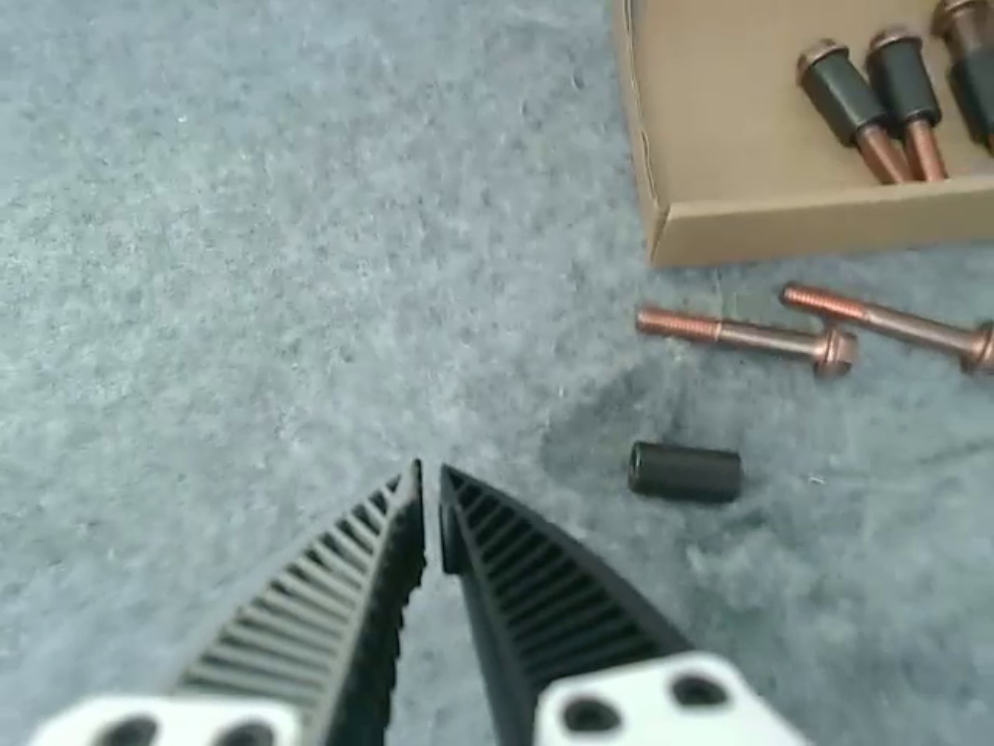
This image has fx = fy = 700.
Q1. I want a half-size crop that includes the loose sleeve seen at (685, 473). Which half do I discard, right or left?
A) right
B) left
A1. B)

Q2. Which side of the image is free of the loose sleeve seen at (685, 473), left or right?
A) right
B) left
A2. B)

